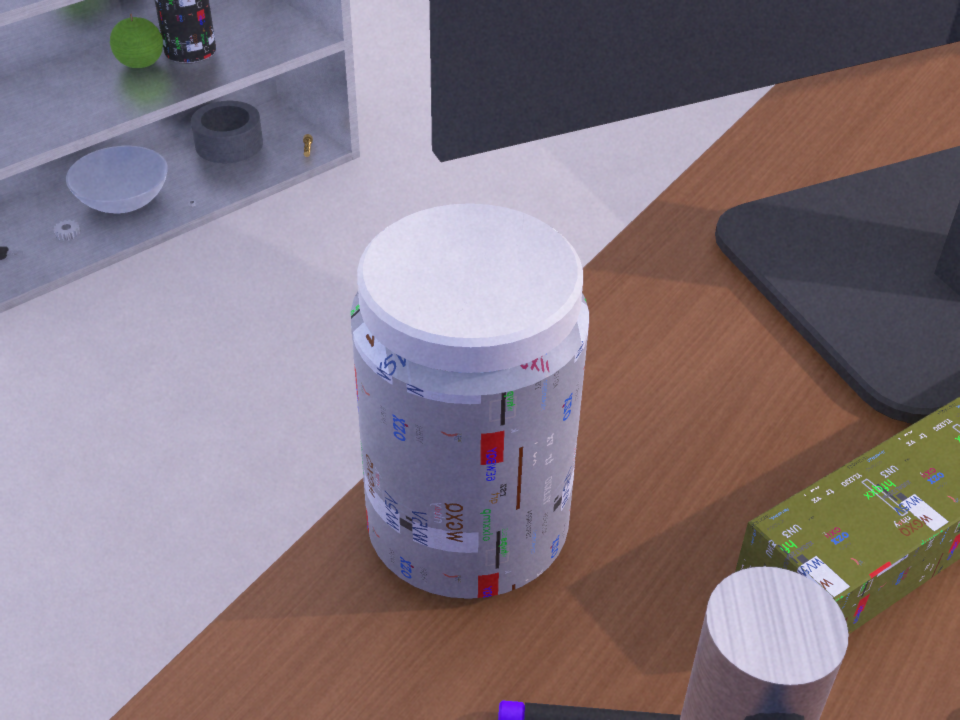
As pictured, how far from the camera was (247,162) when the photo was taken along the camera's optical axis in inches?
73.46

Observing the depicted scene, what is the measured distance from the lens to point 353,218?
1.79 meters

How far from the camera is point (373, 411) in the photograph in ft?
1.34

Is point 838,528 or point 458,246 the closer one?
point 458,246

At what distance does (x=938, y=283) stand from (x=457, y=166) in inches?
53.25

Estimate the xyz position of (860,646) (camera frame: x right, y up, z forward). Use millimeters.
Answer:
(144, -108, 449)

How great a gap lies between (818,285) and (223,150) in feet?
4.62

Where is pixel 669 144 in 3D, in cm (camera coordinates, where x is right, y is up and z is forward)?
(31.0, 35.2, 194.7)

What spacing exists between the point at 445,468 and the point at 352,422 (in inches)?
42.57

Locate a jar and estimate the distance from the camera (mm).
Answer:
[469,395], 381 mm

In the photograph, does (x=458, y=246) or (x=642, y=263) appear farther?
(x=642, y=263)

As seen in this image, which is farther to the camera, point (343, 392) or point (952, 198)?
point (343, 392)

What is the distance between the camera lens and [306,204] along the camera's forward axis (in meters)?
1.81

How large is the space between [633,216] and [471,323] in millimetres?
1457

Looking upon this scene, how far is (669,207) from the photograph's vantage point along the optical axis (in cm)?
65.5

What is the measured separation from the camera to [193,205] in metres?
1.78

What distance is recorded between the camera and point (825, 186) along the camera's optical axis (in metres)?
0.65

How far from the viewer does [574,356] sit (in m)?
0.40
